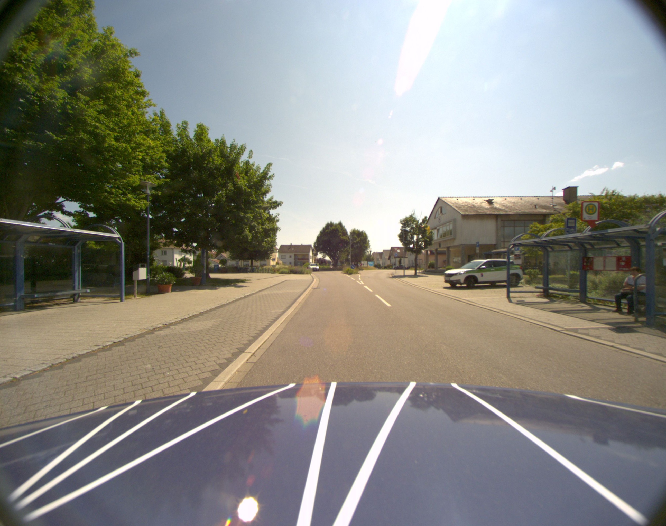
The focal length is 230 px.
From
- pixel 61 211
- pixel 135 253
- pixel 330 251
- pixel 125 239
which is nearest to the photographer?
pixel 61 211

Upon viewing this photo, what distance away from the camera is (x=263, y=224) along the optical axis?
19.2 meters

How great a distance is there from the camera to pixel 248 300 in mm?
10170

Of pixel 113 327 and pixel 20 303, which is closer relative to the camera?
pixel 113 327

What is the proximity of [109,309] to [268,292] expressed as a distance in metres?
6.20

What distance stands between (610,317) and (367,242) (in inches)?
1791

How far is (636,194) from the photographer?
1281 centimetres

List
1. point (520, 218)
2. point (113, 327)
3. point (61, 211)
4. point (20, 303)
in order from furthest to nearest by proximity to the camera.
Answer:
point (520, 218) → point (61, 211) → point (20, 303) → point (113, 327)

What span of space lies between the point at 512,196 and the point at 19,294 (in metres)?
45.5

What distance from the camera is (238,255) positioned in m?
40.2

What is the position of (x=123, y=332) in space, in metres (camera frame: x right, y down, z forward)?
(-4.65, 1.48, 5.16)

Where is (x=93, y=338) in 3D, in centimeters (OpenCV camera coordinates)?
(-491, 148, 478)

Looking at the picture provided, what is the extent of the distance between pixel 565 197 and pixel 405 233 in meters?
23.8

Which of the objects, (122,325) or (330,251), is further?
(330,251)

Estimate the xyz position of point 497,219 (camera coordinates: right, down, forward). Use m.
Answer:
(20.05, -5.59, 28.69)

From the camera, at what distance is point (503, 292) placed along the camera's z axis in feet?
39.0

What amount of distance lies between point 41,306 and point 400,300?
12075 millimetres

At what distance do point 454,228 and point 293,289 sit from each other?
2476 cm

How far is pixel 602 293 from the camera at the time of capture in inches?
347

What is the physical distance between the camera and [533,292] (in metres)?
11.4

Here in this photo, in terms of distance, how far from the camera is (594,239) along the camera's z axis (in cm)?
678

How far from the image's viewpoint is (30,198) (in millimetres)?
7782

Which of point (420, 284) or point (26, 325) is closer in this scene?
point (26, 325)
